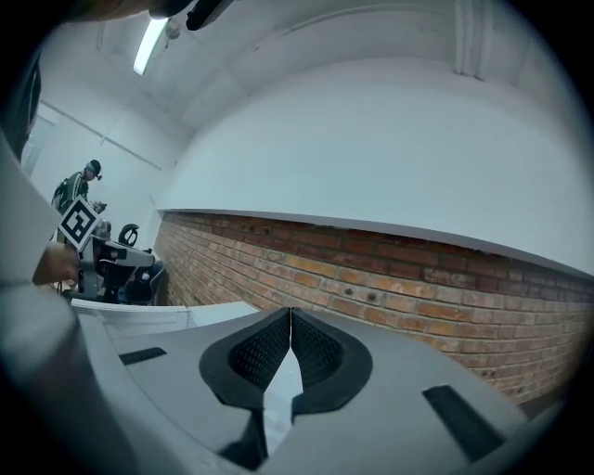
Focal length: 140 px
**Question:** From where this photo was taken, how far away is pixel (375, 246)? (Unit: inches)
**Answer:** It's about 19.1 inches away.

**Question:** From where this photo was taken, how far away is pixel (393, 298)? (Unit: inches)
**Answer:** It's about 16.2 inches away.

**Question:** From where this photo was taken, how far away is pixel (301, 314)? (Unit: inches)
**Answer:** It's about 3.7 inches away.

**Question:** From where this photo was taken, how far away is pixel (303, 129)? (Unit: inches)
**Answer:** It's about 24.5 inches away.

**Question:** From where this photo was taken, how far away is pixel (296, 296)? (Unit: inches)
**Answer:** It's about 22.4 inches away.

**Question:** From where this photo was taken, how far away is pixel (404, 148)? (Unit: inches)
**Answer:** It's about 15.0 inches away.

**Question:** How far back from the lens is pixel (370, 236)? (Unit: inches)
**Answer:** Roughly 19.7 inches from the viewpoint.

